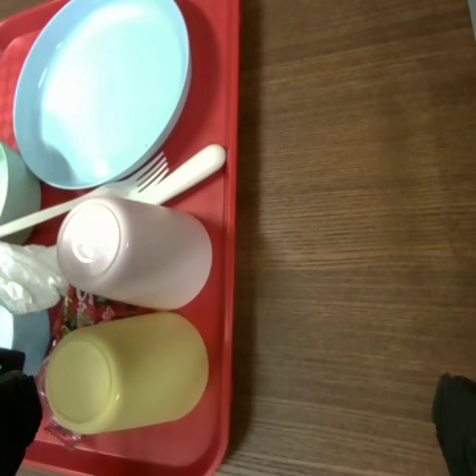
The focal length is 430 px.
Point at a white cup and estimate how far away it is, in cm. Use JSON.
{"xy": [132, 246], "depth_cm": 23.7}
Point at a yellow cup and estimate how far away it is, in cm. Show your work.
Pixel: (127, 368)
Edge pixels: (116, 322), (136, 425)
Size in pixels = √((136 − 116)² + (425 − 322)²) = 105 px
Actual size ≈ 5.9 cm
Depth = focal length × actual size ÷ size in pixels = 430 × 5.9 ÷ 105 = 24.2 cm
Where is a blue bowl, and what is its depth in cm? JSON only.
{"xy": [19, 331], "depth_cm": 31.4}
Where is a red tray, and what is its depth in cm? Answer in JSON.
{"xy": [180, 447], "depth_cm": 29.3}
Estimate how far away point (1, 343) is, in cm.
32.2
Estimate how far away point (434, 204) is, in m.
0.256
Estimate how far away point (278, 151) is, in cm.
30.3
